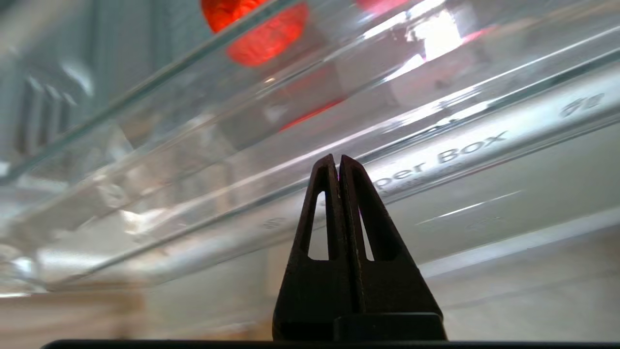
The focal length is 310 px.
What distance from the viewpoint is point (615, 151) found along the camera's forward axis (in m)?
0.19
